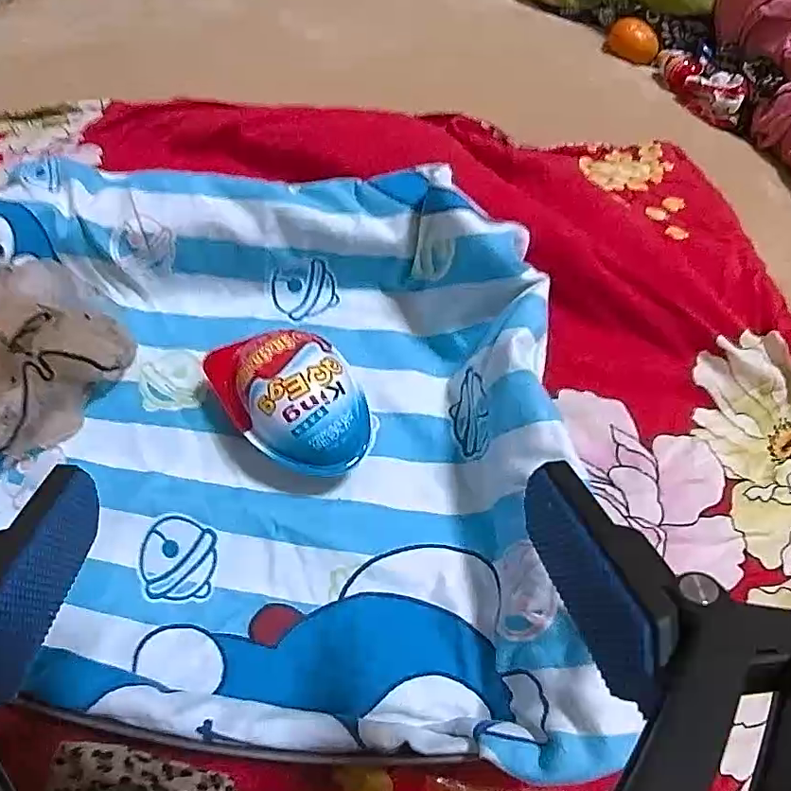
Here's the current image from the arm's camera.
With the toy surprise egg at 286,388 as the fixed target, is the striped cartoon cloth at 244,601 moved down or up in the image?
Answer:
up
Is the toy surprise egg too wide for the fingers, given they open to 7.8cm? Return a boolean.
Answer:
false
